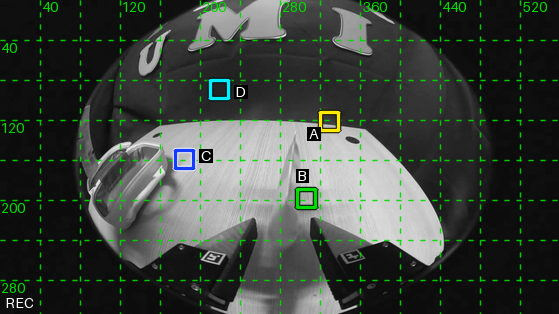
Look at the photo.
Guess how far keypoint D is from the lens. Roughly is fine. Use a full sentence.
Keypoint D lies at roughly 422 mm from the camera.

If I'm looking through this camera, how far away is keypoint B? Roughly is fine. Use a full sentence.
The distance from the camera to keypoint B comes out to 246 mm.

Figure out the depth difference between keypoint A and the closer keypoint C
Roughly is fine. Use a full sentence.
Keypoint A is farther from the camera than keypoint C by 209 mm.

